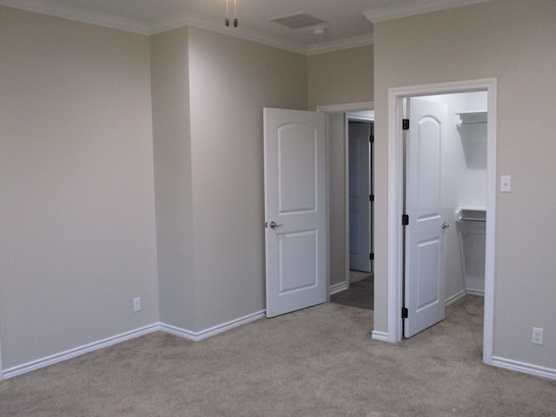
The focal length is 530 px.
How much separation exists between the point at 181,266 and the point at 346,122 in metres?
2.44

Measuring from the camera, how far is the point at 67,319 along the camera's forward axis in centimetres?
391

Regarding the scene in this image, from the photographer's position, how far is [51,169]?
3.74m

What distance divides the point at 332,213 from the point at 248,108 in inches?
64.0

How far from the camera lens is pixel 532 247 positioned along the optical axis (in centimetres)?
343

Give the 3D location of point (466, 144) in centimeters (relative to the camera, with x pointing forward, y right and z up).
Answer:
(539, 193, 65)

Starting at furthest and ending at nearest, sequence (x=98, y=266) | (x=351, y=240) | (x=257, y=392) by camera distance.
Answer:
(x=351, y=240) → (x=98, y=266) → (x=257, y=392)

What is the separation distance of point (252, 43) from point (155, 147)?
1245 mm

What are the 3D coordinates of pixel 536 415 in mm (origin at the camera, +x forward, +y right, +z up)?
(2961, 1449, -1158)

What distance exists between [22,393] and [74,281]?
0.87m

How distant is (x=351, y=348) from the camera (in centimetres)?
402

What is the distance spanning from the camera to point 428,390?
3.30 metres

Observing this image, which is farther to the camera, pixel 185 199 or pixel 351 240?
pixel 351 240

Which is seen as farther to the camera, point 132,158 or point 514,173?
point 132,158

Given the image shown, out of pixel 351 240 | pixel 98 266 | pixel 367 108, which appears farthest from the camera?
pixel 351 240

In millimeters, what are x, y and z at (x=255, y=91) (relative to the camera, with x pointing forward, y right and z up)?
(4644, -200, 1033)

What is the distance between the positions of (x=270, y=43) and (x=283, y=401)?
3.08m

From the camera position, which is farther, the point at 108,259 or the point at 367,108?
the point at 367,108

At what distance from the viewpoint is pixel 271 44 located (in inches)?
187

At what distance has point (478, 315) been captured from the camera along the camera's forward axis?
4.80 m

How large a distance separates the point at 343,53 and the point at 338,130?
88cm

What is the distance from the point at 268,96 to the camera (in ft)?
15.7

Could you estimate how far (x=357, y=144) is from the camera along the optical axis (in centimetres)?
672
